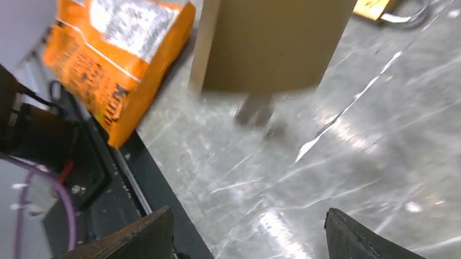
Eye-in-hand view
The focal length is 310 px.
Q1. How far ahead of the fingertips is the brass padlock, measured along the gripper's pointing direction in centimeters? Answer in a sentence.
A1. That'd be 17.4 cm.

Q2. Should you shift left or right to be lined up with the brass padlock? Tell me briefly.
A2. Right for the brass padlock.

